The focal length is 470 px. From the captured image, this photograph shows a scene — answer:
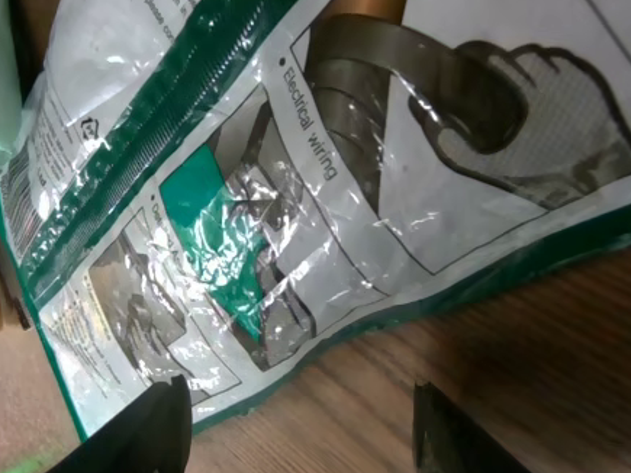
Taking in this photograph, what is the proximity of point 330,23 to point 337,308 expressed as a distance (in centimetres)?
5.2

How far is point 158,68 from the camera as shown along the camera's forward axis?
110 millimetres

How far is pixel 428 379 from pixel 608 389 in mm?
33

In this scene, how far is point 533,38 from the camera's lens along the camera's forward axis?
64mm

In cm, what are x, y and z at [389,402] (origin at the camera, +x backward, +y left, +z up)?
(-10.9, -1.7, -3.8)

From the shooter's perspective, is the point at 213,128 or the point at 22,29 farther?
the point at 22,29

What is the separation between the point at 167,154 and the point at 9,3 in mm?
113

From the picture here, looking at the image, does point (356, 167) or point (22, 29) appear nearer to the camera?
point (356, 167)

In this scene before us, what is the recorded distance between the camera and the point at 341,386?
0.116 meters

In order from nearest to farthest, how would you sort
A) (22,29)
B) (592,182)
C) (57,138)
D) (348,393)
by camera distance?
(592,182)
(348,393)
(57,138)
(22,29)

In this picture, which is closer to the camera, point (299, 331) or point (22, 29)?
point (299, 331)

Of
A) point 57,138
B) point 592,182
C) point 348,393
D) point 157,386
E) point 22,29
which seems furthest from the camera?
point 22,29

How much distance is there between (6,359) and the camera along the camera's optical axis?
9.53 inches

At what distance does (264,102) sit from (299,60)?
0.011 meters

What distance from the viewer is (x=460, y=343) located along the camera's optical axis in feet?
0.317

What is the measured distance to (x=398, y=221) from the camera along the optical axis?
0.259ft

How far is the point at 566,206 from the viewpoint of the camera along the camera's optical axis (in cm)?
7.0

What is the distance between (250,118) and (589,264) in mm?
66

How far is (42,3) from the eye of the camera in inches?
6.18

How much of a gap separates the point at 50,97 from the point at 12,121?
2.7 cm

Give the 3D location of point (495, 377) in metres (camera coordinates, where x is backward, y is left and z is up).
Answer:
(-0.094, -0.035, -0.028)

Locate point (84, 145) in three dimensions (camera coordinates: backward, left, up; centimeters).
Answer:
(-13.1, 6.6, 2.6)

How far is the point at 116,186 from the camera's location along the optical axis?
125 millimetres
